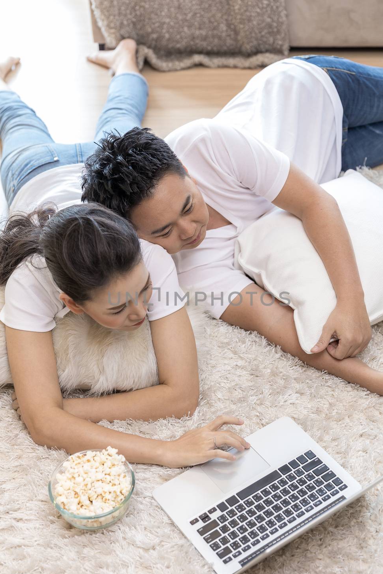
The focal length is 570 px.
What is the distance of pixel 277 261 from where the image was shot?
1.38 metres

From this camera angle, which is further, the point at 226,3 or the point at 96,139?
the point at 226,3

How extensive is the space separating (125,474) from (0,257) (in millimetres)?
542

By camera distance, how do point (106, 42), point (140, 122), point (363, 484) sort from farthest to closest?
point (106, 42), point (140, 122), point (363, 484)

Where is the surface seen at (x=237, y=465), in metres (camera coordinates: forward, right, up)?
(1.05, 0.08, -0.33)

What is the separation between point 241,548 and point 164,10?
6.90ft

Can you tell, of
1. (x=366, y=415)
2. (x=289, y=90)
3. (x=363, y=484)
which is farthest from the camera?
(x=289, y=90)

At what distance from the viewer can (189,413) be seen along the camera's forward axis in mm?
1220

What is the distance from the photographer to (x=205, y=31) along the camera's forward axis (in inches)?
94.9

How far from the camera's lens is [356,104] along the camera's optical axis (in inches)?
67.9

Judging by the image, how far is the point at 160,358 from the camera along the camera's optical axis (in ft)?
3.97

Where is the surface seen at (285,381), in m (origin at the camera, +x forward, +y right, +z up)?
(1.29, 0.21, -0.21)

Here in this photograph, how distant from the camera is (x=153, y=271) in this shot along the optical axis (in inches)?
47.9

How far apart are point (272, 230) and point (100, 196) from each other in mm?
453

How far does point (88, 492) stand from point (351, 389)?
62cm

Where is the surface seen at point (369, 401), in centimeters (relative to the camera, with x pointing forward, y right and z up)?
(123, 38, -25)

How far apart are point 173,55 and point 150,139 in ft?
4.77

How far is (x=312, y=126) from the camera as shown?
5.36ft

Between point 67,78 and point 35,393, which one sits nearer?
point 35,393

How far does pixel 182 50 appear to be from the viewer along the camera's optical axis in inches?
97.8

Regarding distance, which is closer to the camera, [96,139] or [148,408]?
[148,408]

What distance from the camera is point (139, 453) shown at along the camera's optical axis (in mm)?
1096

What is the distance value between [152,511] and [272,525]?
22 centimetres
